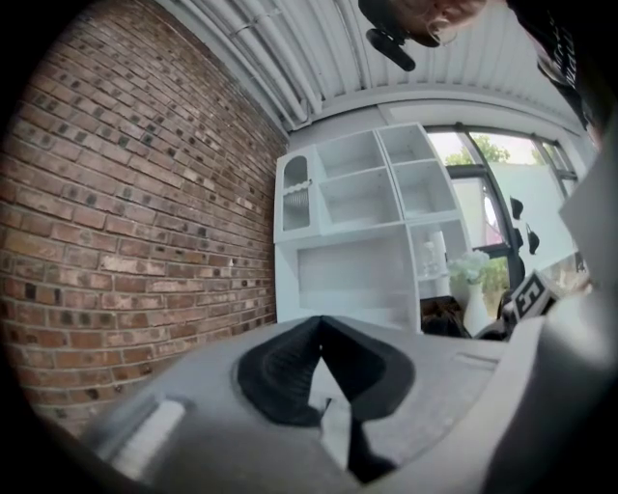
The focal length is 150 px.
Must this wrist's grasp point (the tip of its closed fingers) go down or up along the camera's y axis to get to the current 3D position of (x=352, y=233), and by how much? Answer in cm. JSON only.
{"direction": "up", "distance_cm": 11.2}

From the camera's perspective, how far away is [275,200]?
85.2cm

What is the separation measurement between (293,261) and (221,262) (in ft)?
1.459

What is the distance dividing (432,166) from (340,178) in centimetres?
50.7

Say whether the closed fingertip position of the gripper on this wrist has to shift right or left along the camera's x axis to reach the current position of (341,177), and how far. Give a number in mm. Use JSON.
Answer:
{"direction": "right", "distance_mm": 138}

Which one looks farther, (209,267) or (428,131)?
(428,131)

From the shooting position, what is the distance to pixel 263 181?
3.069ft

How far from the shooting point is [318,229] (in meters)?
0.712

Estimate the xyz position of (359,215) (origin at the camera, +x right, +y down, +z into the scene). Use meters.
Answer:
(0.288, -0.191, 0.887)

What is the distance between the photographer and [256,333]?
0.083 meters

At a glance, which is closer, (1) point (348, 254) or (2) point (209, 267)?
(2) point (209, 267)

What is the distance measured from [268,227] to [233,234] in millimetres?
301

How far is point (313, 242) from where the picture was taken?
2.785ft

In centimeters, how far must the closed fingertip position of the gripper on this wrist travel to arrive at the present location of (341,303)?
84.8

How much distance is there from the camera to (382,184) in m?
0.776

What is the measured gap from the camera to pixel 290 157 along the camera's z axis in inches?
34.26

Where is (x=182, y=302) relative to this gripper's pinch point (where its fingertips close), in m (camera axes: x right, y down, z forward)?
(-0.495, 0.158, 0.302)

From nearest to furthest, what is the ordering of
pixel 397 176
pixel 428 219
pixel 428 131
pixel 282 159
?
pixel 428 219 < pixel 397 176 < pixel 282 159 < pixel 428 131

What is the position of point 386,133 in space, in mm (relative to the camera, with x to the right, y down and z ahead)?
(437, -678, 695)

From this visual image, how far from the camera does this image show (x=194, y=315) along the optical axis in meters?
0.442

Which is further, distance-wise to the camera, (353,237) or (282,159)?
(282,159)

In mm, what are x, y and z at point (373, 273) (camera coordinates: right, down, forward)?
(357, 169, 838)

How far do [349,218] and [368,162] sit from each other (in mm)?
446

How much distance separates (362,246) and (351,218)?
7.59 inches

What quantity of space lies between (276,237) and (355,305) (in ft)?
2.064

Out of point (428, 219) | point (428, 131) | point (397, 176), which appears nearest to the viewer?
point (428, 219)

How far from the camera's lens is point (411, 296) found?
0.566 meters
